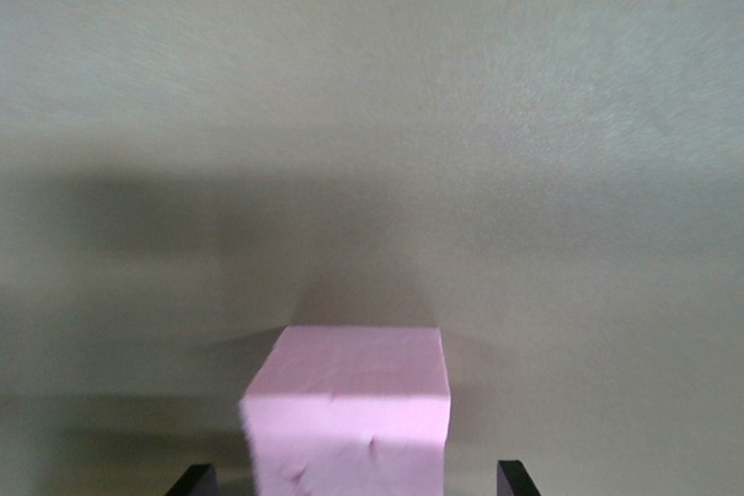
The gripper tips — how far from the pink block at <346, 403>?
42 mm.

